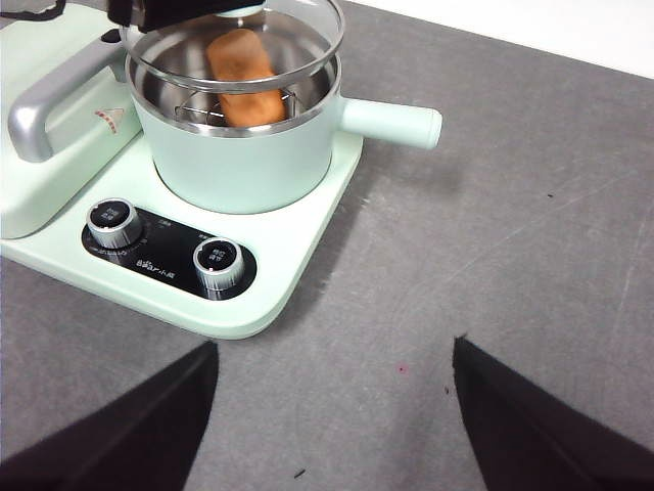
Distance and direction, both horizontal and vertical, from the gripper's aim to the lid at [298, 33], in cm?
2.9 to the left, 9.5 up
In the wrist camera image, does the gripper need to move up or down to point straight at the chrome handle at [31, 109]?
up
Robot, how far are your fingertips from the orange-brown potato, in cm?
29.8
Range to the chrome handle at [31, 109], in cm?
31.9
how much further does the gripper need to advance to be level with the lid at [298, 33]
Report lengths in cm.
30.0
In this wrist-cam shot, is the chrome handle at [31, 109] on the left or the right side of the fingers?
left
